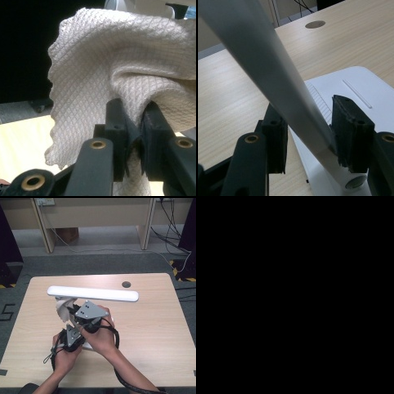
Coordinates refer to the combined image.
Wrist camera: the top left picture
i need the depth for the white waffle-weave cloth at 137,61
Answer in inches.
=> 4.0 inches
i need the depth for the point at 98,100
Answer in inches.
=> 5.0 inches
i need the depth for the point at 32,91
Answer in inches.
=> 52.9 inches
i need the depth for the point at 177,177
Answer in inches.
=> 2.5 inches
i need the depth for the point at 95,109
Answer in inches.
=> 5.1 inches
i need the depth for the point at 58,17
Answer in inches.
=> 44.3 inches
